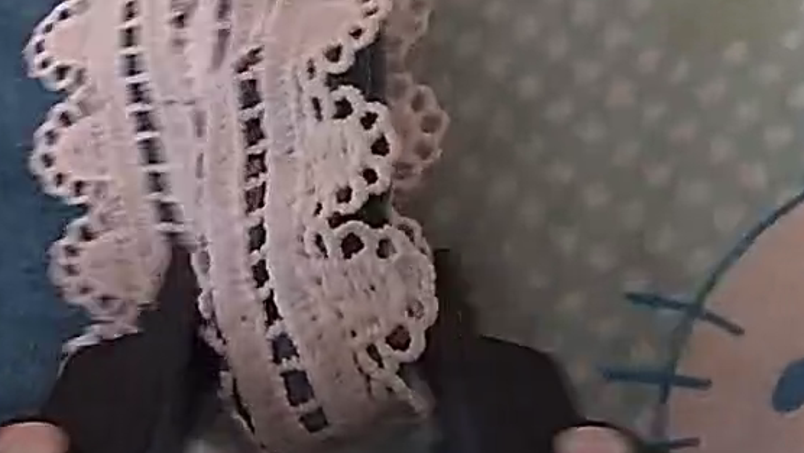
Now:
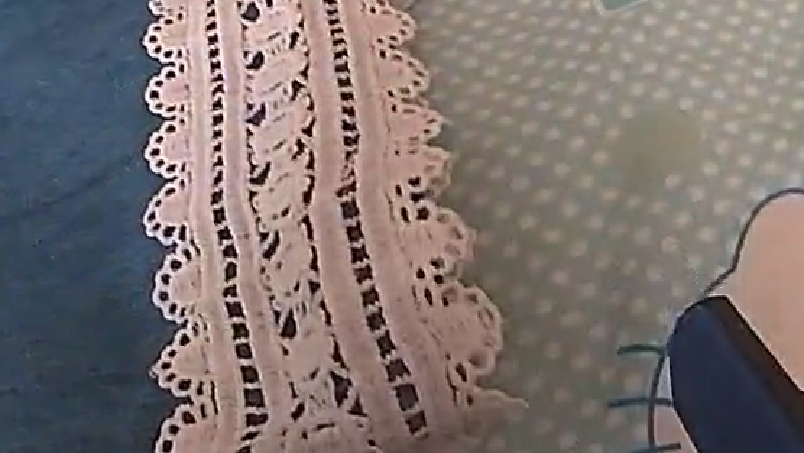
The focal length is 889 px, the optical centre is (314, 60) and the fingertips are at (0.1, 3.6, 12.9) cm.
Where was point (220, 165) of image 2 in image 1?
out of view
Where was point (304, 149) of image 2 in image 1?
out of view
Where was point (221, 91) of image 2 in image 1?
out of view
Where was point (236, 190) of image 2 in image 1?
[152, 29]
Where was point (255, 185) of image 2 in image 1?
[174, 26]
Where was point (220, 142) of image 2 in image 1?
out of view
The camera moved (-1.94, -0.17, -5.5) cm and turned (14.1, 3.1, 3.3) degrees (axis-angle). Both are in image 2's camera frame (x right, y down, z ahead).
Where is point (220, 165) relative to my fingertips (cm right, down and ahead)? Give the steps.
Match in image 1: out of view, so can't triangulate
Depth by eye ≈ 20.4 cm
Right of the camera = (x - centre x) × depth / focal length = (220 - 314) × 20.4 / 889 = -2.2 cm
Down from the camera = (y - centre y) × depth / focal length = (165 - 60) × 20.4 / 889 = 2.4 cm
Offset = (right, down, depth) - fingertips = (-2.2, 2.4, 20.4) - (0.1, 3.6, 12.9) = (-2.3, -1.2, 7.5) cm
If I closed now, would that point be between the fingertips? no
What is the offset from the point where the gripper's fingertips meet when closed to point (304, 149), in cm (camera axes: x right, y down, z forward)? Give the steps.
Match in image 1: out of view, so can't triangulate
Depth by eye ≈ 19.6 cm
Right of the camera = (x - centre x) × depth / focal length = (304 - 314) × 19.6 / 889 = -0.2 cm
Down from the camera = (y - centre y) × depth / focal length = (149 - 60) × 19.6 / 889 = 2.0 cm
Offset = (right, down, depth) - fingertips = (-0.2, 2.0, 19.6) - (0.1, 3.6, 12.9) = (-0.3, -1.6, 6.7) cm
If I closed now, would that point be between the fingertips? no
